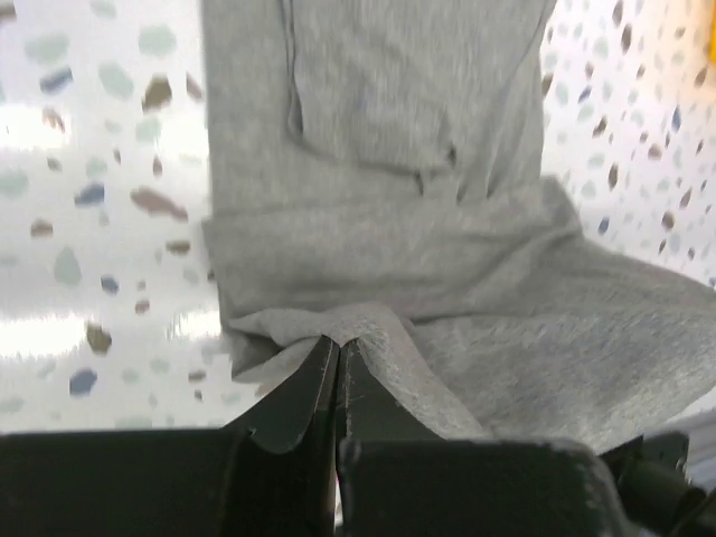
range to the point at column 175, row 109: 24.2 centimetres
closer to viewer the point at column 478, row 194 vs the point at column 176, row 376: The point at column 176, row 376
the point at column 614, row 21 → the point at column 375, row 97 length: 25.2 centimetres
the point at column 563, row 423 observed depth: 21.8 centimetres
